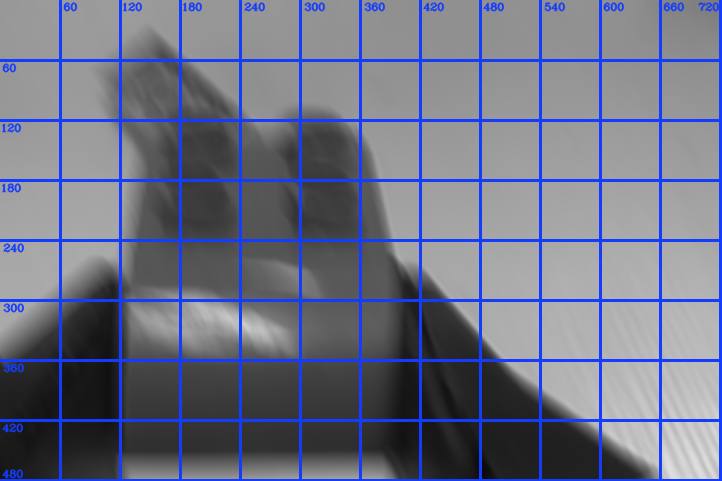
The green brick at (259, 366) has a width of 3 cm.
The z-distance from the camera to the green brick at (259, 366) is 13 cm.
